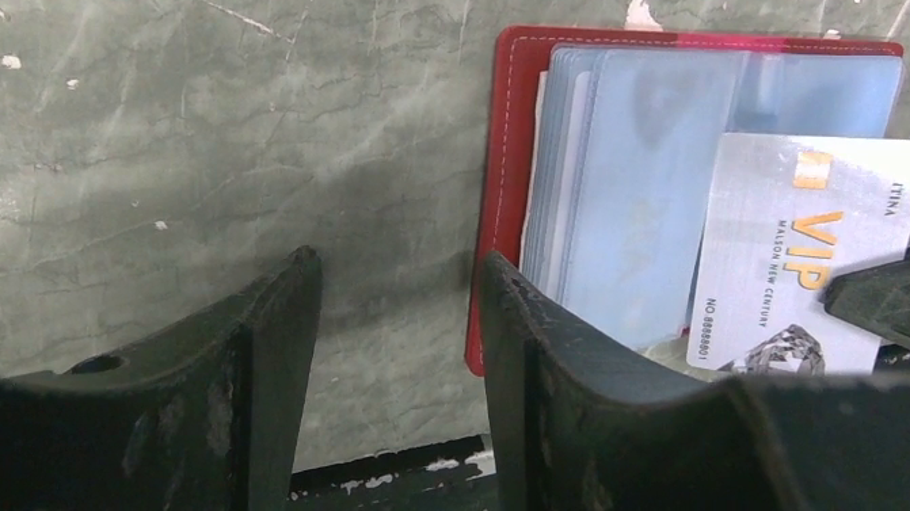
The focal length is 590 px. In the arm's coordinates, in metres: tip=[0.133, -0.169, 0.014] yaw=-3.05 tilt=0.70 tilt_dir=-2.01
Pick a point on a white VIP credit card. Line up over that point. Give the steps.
White VIP credit card: pixel (813, 209)
Going straight down, the gripper lands at: (384, 243)
Error right in the picture ≈ 0.124 m
Error up in the picture ≈ 0.006 m
Picture right, in the arm's axes = (cos(yaw), sin(yaw)) = (cos(-3.05), sin(-3.05)) = (-0.996, -0.091)
Picture up, in the arm's axes = (-sin(yaw), cos(yaw)) = (0.091, -0.996)
Move = error right × picture right + error up × picture up = 0.124 × (-0.996, -0.091) + 0.006 × (0.091, -0.996) = (-0.123, -0.017) m
Goal = tip + move = (0.133, -0.169) + (-0.123, -0.017) = (0.010, -0.186) m
Length of the move = √((-0.123)² + (-0.017)²) = 0.124 m
Lined up to begin with (within 0.02 m)? 0.124 ≥ 0.02, so no
